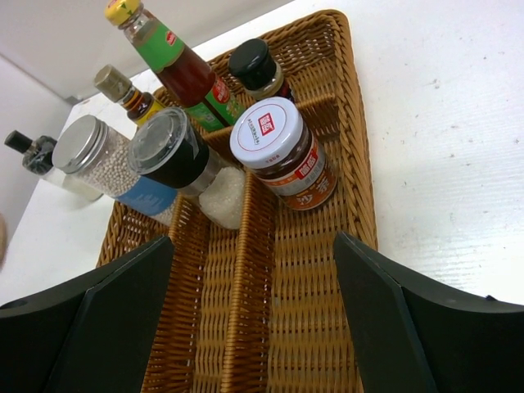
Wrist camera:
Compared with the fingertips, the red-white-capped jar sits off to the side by 1.2 cm right.
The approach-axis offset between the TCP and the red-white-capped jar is 10.6 cm.
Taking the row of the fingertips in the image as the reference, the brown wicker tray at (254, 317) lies below it.
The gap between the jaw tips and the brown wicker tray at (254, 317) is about 13.6 cm.
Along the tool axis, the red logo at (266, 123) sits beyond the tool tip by 12.5 cm.
